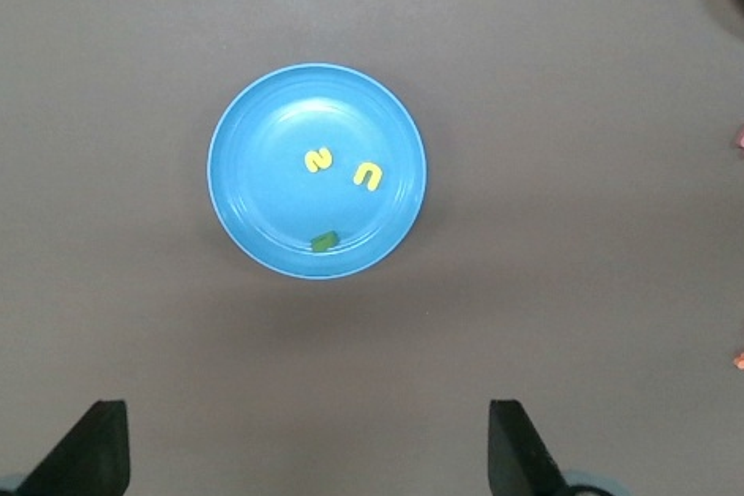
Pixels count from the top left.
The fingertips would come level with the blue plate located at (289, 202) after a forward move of 41.3 centimeters.
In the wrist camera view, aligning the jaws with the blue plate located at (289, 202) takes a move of 4.6 centimeters left and 0.7 centimeters up.
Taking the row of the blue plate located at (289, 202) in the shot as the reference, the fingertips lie below it.
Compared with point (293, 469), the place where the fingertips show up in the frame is higher.
